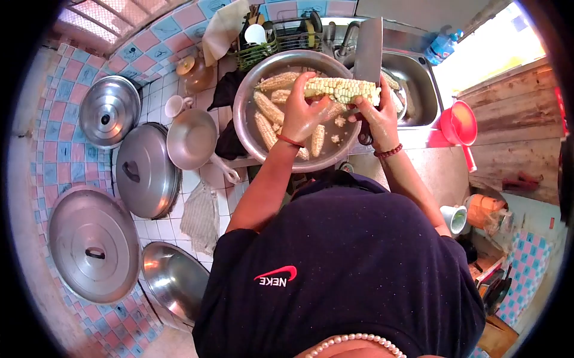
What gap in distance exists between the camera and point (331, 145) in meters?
0.533

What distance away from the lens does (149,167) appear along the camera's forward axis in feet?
1.836

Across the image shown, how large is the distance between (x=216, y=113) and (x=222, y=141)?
116 mm

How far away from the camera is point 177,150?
0.566 m

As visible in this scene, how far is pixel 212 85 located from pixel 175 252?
0.841 meters

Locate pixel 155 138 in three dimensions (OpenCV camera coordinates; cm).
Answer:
(-54.8, -16.7, 58.2)

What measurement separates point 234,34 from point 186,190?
595 millimetres

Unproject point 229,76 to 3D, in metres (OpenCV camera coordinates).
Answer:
(-0.238, -0.395, 0.594)

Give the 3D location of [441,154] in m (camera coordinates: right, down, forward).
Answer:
(1.398, -0.245, 1.282)

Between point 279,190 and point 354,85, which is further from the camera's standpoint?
point 279,190

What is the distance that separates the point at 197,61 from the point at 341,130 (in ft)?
1.853

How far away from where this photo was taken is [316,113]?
1.022 feet

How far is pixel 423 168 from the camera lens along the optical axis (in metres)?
1.301

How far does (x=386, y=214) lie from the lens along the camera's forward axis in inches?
7.50

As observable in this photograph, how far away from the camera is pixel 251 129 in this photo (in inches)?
20.96

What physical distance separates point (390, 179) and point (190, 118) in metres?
0.645

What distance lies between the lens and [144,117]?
625mm

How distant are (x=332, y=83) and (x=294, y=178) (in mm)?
1064

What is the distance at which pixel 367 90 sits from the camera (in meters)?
0.264
